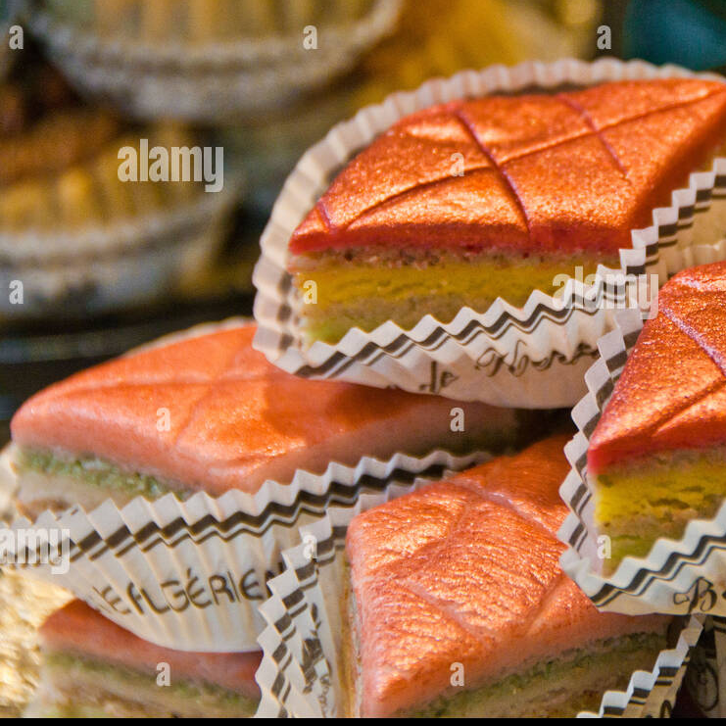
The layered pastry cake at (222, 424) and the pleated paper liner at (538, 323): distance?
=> Just about 3.8cm.
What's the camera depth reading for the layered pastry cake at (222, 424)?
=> Approximately 21.9cm.
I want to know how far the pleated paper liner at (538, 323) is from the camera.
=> Around 21.3cm.
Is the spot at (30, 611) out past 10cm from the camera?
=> Yes
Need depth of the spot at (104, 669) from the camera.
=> Looks like 22.4cm.
